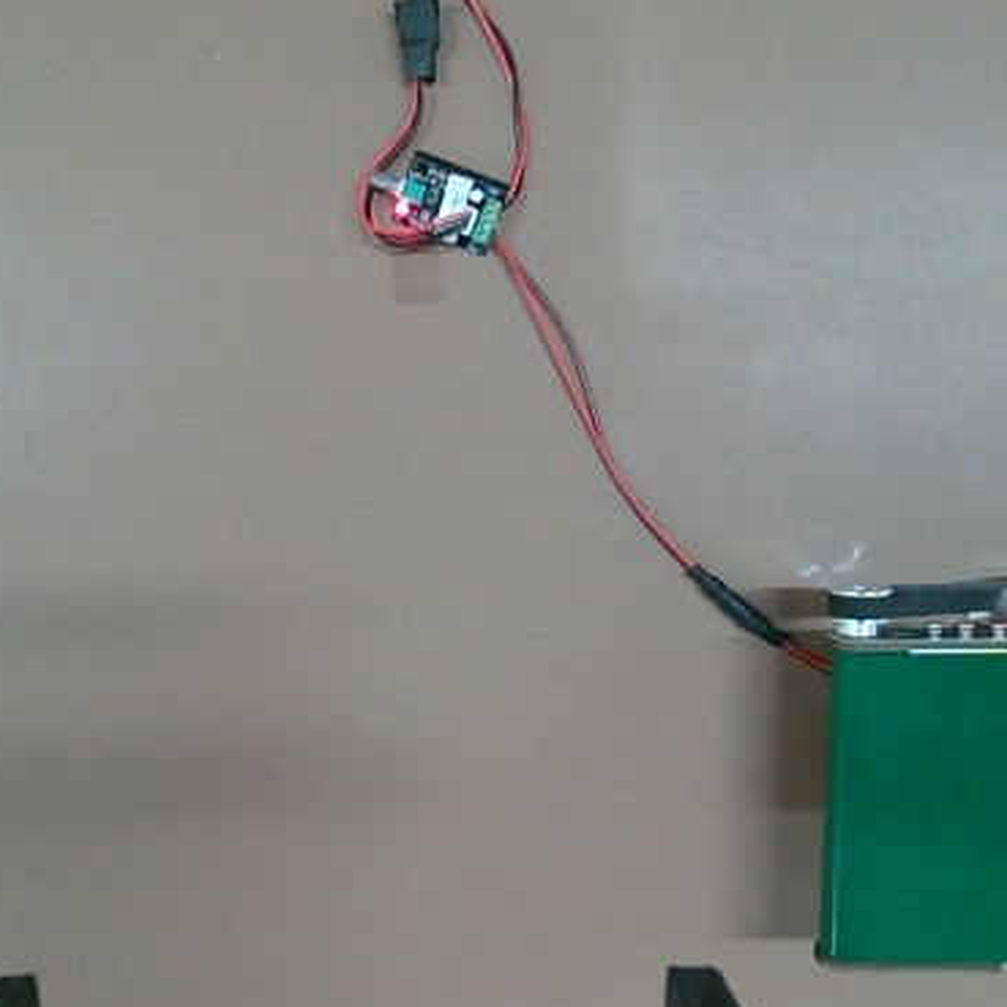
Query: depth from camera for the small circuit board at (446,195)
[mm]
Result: It's 507 millimetres away.
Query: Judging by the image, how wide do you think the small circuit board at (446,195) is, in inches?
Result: I'd say 1.3 inches.
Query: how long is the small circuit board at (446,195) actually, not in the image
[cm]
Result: Maybe 5.1 centimetres.
